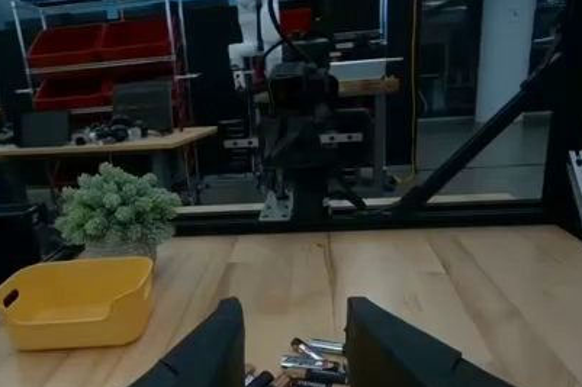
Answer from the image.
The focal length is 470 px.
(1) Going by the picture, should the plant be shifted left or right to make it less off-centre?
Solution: Right.
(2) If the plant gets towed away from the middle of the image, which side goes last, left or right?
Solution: Right.
